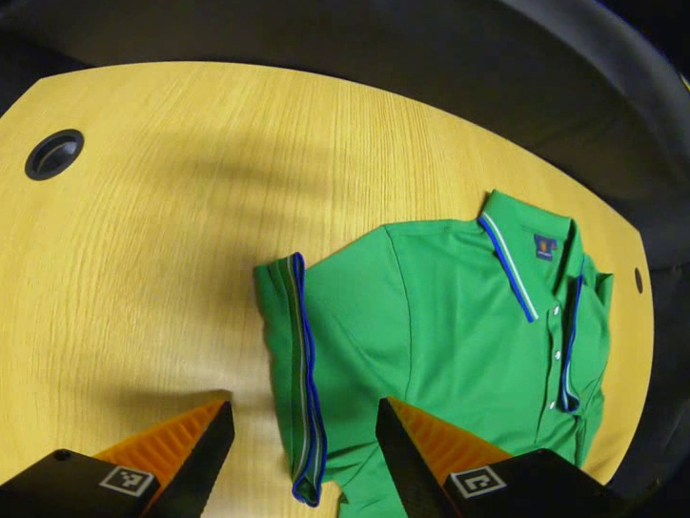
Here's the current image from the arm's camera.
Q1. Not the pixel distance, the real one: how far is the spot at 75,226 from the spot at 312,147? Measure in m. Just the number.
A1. 0.163

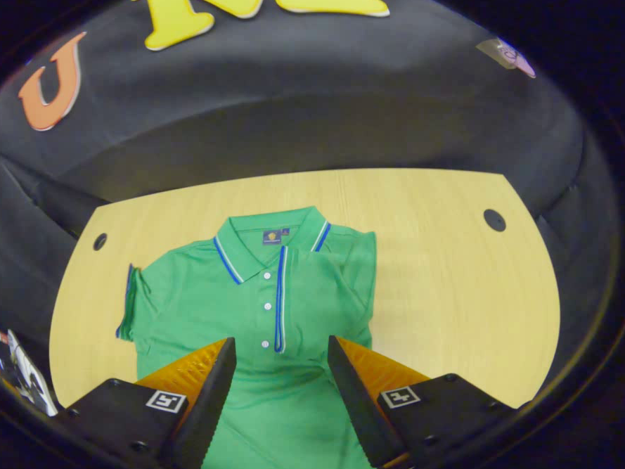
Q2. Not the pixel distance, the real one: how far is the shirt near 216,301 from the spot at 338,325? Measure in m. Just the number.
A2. 0.168

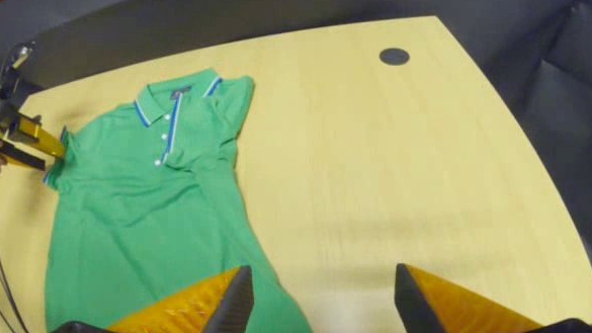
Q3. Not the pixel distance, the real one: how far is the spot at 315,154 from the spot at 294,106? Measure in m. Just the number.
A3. 0.111

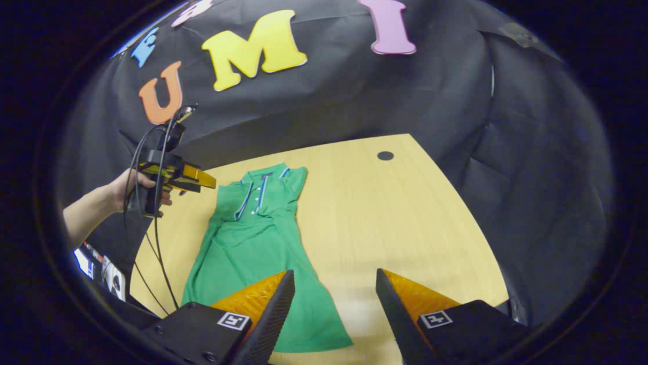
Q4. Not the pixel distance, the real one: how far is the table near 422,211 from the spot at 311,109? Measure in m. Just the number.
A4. 0.504

